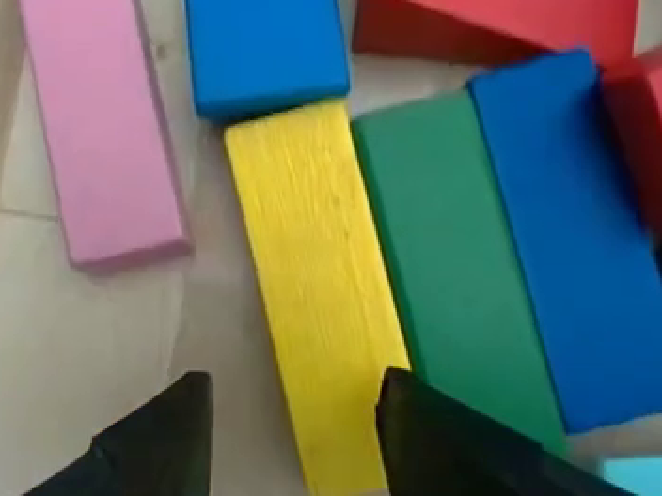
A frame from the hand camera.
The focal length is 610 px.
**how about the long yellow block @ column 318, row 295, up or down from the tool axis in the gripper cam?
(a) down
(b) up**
(b)

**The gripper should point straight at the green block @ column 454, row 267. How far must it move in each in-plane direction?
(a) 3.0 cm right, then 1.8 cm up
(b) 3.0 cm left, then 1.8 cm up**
(a)

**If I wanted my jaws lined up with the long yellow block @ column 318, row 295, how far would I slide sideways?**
0.4 cm right

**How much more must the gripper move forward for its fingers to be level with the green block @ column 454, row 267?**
1.6 cm

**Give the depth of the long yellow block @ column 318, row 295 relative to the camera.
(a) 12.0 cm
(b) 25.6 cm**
(a)

